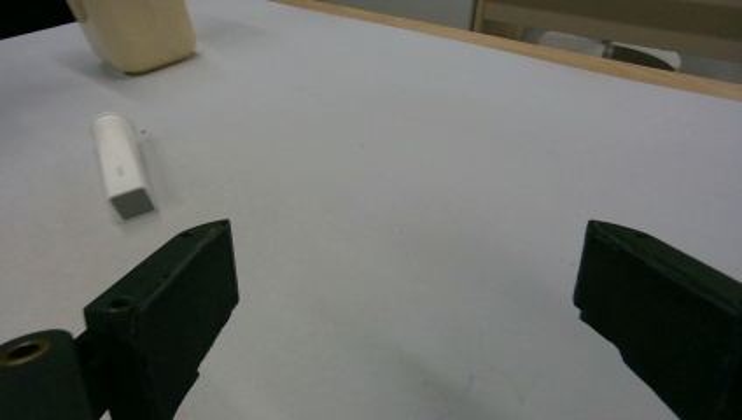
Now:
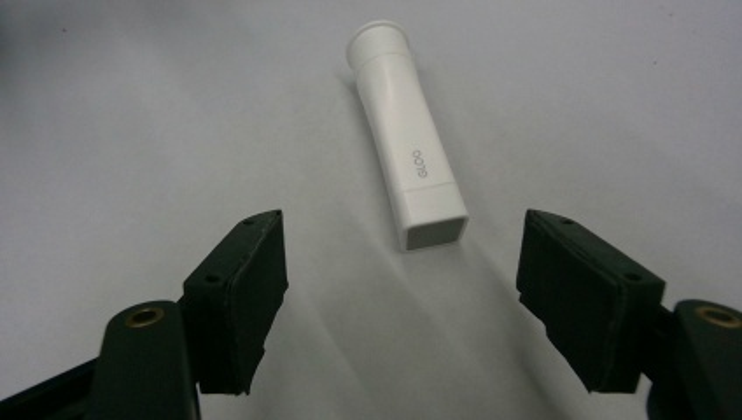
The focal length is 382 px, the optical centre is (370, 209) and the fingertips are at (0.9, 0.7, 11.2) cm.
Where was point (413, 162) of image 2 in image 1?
[116, 171]
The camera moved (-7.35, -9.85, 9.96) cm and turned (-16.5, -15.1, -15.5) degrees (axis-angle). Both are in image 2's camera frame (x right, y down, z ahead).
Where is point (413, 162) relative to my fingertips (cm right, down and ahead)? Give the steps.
In image 1: (116, 171)
Lens distortion: small
Without the rotation = (116, 171) rotated by (16.5, 15.1, 15.5) degrees = (258, 13)
Disparity in x = 258 − 413 = -155 px
Pixels from centre = 258 − 370 = -112 px
Depth = (focal length × move right − pixels from centre × move ahead) / disparity = (382 × (-7.35) − (-112) × 9.96) / (-155) = (-2807.7 − (-1115.52)) / (-155) = -1692.18 / (-155) = 10.9 cm
Right of the camera = (x − centre x) × depth / focal length = (413 − 370) × 10.9 / 382 = 1.2 cm
Down from the camera = (y − centre y) × depth / focal length = (162 − 209) × 10.9 / 382 = -1.3 cm
From the fingertips = (right, down, depth) − fingertips = (1.2, -1.3, 10.9) − (0.9, 0.7, 11.2) = (0.3, -2.0, -0.3) cm
If I closed now, would that point be between the fingertips? no
